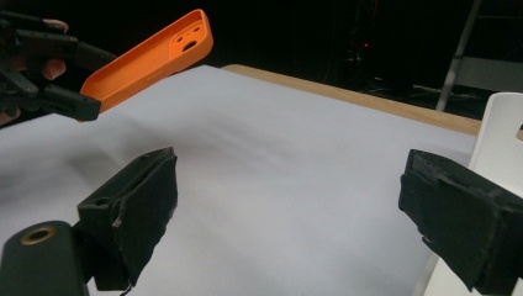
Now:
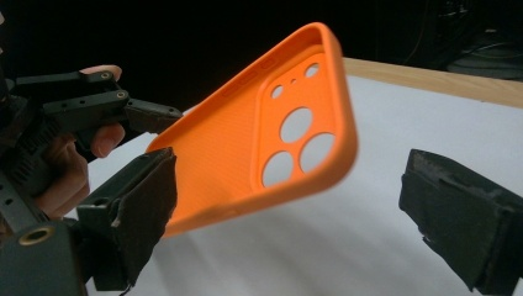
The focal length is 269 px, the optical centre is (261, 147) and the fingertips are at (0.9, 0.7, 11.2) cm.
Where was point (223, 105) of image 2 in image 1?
[147, 51]
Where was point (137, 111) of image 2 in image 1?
[86, 49]
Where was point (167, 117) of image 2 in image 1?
[107, 56]
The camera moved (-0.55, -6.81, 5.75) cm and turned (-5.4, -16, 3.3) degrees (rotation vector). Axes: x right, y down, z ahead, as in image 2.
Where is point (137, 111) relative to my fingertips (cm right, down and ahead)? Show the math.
Same point in image 1: (86, 49)
Lens distortion: small
Corrected for the turn = (86, 49) rotated by (5.4, 16, -3.3) degrees = (169, 41)
Disparity in y = 41 - 111 = -70 px
Pixels from centre = 41 - 147 = -106 px
Depth = (focal length * move down - pixels from centre * move ahead) / disparity = (269 * (-6.81) - (-106) * 5.75) / (-70) = (-1831.89 - (-609.5)) / (-70) = -1222.39 / (-70) = 17.5 cm
Right of the camera = (x - centre x) * depth / focal length = (137 - 261) * 17.5 / 269 = -8.1 cm
Down from the camera = (y - centre y) * depth / focal length = (111 - 147) * 17.5 / 269 = -2.3 cm
Offset = (right, down, depth) - fingertips = (-8.1, -2.3, 17.5) - (0.9, 0.7, 11.2) = (-9.0, -3.0, 6.3) cm
Between the fingers? no
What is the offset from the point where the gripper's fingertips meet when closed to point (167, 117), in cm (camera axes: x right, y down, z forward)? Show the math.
Same point in image 1: (107, 56)
Lens distortion: small
Corrected for the turn = (107, 56) rotated by (5.4, 16, -3.3) degrees = (187, 45)
Disparity in y = 45 - 117 = -72 px
Pixels from centre = 45 - 147 = -102 px
Depth = (focal length * move down - pixels from centre * move ahead) / disparity = (269 * (-6.81) - (-102) * 5.75) / (-72) = (-1831.89 - (-586.5)) / (-72) = -1245.39 / (-72) = 17.3 cm
Right of the camera = (x - centre x) * depth / focal length = (167 - 261) * 17.3 / 269 = -6.0 cm
Down from the camera = (y - centre y) * depth / focal length = (117 - 147) * 17.3 / 269 = -1.9 cm
Offset = (right, down, depth) - fingertips = (-6.0, -1.9, 17.3) - (0.9, 0.7, 11.2) = (-6.9, -2.6, 6.1) cm
Between the fingers? no
